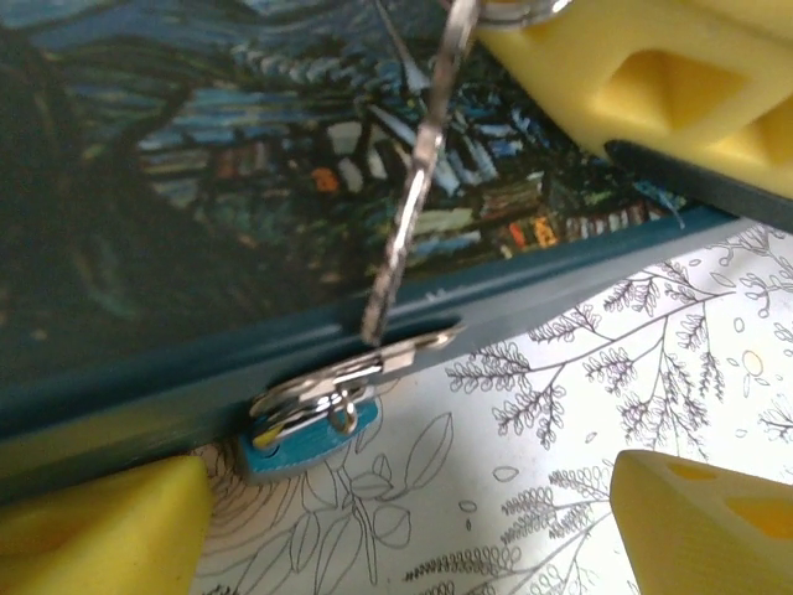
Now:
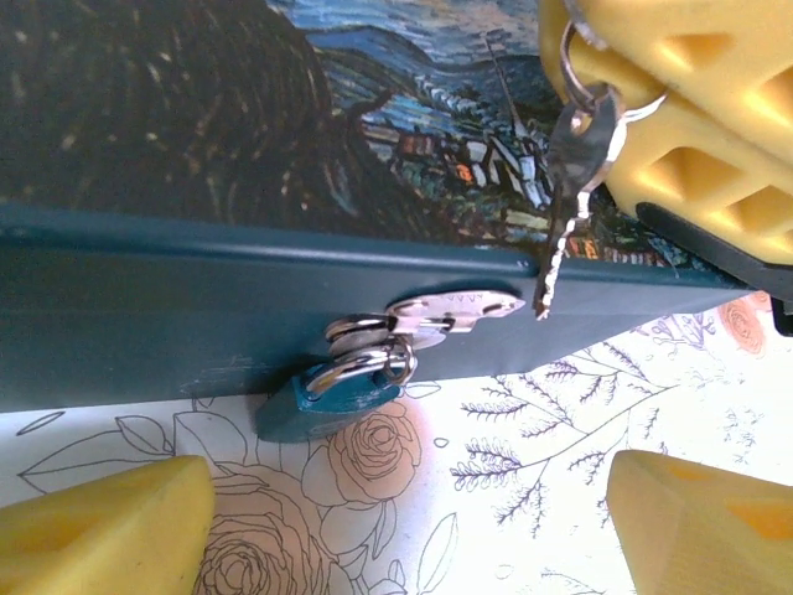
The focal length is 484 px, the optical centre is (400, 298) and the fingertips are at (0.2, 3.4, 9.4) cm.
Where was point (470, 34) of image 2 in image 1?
out of view
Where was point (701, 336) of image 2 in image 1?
[766, 241]
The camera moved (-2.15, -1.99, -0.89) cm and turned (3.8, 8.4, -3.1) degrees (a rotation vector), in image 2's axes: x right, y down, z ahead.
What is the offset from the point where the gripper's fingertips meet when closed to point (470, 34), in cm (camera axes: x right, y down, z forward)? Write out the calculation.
Same point in image 1: out of view, so can't triangulate
Depth: about 8.6 cm
Right of the camera = (x - centre x) * depth / focal length = (470 - 400) * 8.6 / 484 = 1.2 cm
Down from the camera = (y - centre y) * depth / focal length = (34 - 298) * 8.6 / 484 = -4.7 cm
From the fingertips = (right, down, depth) - fingertips = (1.2, -4.7, 8.6) - (0.2, 3.4, 9.4) = (1.0, -8.1, -0.8) cm
Between the fingers? no
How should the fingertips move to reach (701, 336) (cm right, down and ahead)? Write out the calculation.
Same point in image 1: (766, 241)
Lens distortion: small
Corrected for the turn = (766, 241) rotated by (-3.8, -8.4, 3.1) degrees = (665, 293)
Shift in y = 293 - 336 = -43 px
Pixels from centre = 293 - 298 = -5 px
Depth = (focal length * move down - pixels from centre * move ahead) / shift = (484 * (-1.99) - (-5) * (-0.89)) / (-43) = (-963.16 - 4.45) / (-43) = -967.61 / (-43) = 22.5 cm
Right of the camera: about 14.2 cm
Down from the camera: about 1.8 cm
From the fingertips = (right, down, depth) - fingertips = (14.2, 1.8, 22.5) - (0.2, 3.4, 9.4) = (14.0, -1.6, 13.1) cm
Between the fingers? no
